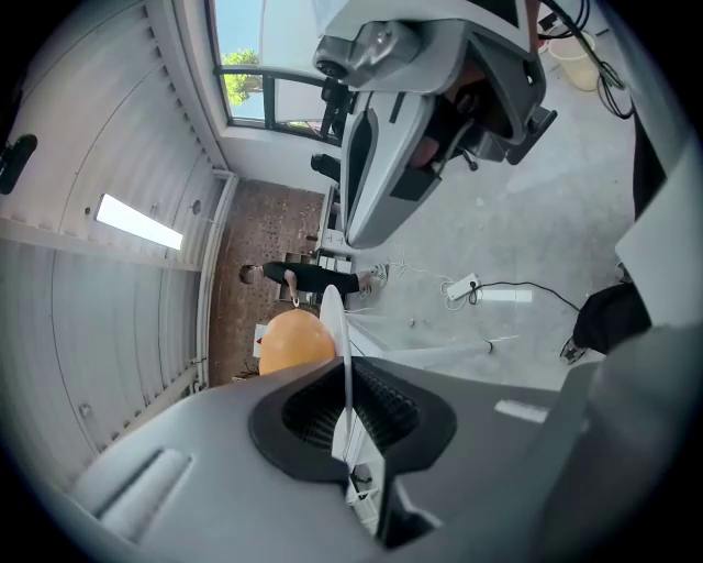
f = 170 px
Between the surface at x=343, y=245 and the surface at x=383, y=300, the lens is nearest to the surface at x=383, y=300.
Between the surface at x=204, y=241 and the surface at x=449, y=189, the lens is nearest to the surface at x=449, y=189.
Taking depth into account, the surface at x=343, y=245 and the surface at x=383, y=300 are 1.20 m apart.
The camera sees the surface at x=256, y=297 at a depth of 2.74 m.
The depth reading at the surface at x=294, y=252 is 3.00 m.
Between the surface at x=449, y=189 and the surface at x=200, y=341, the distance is 3.82 m.
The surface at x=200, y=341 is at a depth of 2.06 m.
